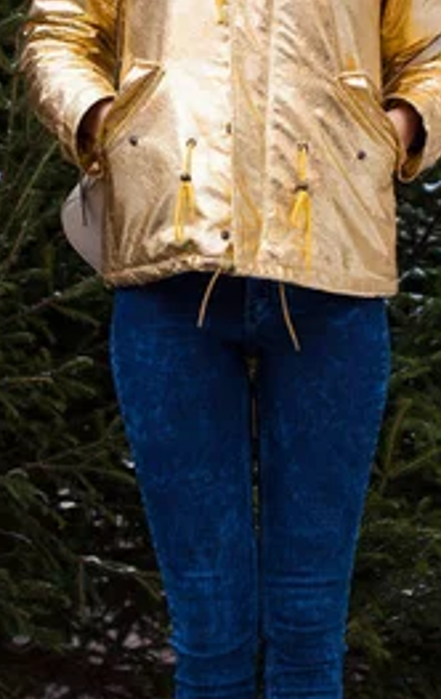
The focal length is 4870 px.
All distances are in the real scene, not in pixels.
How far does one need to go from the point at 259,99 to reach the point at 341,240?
206 mm

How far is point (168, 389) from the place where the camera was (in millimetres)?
6212

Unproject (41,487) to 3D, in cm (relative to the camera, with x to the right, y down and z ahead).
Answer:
(-31, 24, 832)

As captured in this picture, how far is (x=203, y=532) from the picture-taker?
6.27m

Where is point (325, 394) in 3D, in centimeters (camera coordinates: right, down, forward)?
(13, 6, 620)

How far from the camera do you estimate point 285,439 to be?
6.24m

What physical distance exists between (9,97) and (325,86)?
2018 millimetres

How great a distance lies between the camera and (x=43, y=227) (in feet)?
26.5

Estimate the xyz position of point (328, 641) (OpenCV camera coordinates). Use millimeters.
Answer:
(138, 376, 6265)

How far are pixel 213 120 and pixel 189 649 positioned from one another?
710 mm

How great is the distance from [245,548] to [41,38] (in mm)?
745

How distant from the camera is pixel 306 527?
6.25 metres

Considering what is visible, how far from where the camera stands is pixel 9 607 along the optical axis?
7.97 metres

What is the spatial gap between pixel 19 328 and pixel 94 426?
12.2 inches

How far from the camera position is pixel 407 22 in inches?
253

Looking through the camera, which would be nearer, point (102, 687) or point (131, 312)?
point (131, 312)

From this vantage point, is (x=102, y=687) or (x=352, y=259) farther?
(x=102, y=687)

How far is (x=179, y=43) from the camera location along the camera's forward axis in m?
6.16

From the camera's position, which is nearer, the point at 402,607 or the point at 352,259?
the point at 352,259

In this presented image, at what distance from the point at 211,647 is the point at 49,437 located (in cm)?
182

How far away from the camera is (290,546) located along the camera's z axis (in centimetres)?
626
